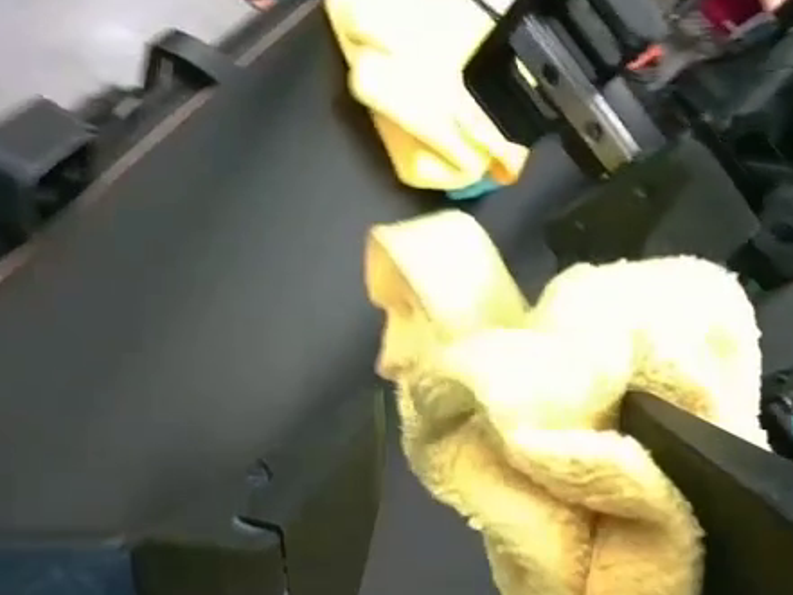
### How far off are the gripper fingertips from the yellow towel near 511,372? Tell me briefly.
Distance is 18 mm.

